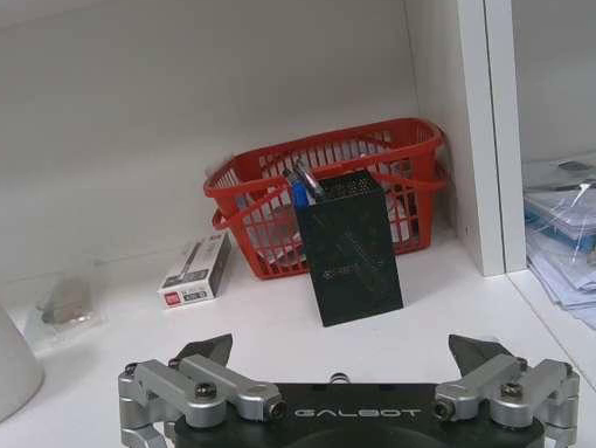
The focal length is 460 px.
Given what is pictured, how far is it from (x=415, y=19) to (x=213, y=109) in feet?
0.885

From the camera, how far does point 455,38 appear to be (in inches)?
13.91

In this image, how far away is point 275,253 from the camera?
0.486m

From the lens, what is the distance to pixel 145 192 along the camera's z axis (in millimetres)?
651

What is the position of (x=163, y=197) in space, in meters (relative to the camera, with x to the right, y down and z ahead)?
(-0.188, -0.037, 0.652)

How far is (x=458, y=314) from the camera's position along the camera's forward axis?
363 mm

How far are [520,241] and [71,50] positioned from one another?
0.565 metres

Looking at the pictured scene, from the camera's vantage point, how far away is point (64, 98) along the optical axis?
61.1 centimetres

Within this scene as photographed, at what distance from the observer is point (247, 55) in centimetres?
57.7

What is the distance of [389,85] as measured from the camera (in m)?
0.578

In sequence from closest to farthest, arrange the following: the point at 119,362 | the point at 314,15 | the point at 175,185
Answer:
the point at 119,362 → the point at 314,15 → the point at 175,185

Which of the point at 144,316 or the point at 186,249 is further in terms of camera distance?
the point at 186,249

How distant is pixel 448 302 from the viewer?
0.381 m

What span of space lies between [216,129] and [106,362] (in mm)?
320

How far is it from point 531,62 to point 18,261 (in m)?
0.769

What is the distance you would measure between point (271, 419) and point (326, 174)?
1.071 feet

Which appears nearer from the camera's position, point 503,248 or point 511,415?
point 511,415

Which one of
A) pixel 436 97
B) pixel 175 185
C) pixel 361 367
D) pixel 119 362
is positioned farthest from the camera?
pixel 175 185

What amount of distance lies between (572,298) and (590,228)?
7.3 cm

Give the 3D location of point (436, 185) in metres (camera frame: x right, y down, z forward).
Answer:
(0.133, -0.037, 0.436)

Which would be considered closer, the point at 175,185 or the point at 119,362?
the point at 119,362

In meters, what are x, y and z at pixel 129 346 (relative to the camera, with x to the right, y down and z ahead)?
(-0.162, 0.118, 0.444)

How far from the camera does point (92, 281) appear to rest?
604 mm
